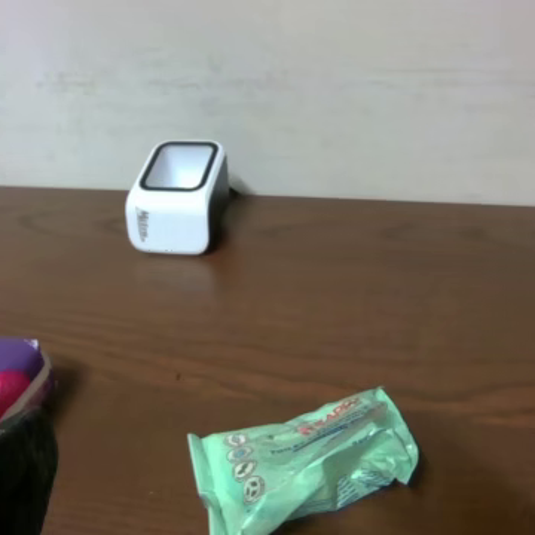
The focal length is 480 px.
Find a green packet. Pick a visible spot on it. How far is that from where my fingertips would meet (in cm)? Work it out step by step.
Where the fingertips would meet: pixel (286, 442), depth ≈ 9.5 cm
Green packet: pixel (286, 470), depth ≈ 24.3 cm
Forward = object depth − fingertip depth = 24.3 − 9.5 = 14.8 cm
Right of the fingertips ≈ 0.0 cm
Down from the fingertips ≈ 6.9 cm
Total distance = √(forward² + right² + down²) = √(14.8² + 0.0² + 6.9²) = 16.3 cm
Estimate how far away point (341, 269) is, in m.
0.466
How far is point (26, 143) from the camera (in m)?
0.657
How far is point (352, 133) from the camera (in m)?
0.570
